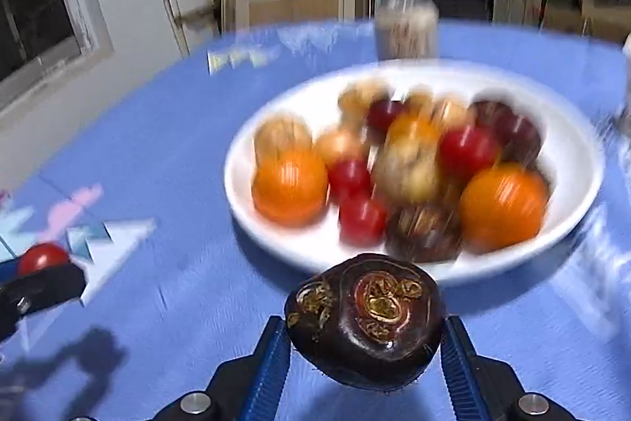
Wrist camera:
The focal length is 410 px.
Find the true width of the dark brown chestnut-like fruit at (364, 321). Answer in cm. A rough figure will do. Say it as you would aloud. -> Five centimetres
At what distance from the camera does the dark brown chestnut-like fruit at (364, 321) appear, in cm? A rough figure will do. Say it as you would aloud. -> Eleven centimetres
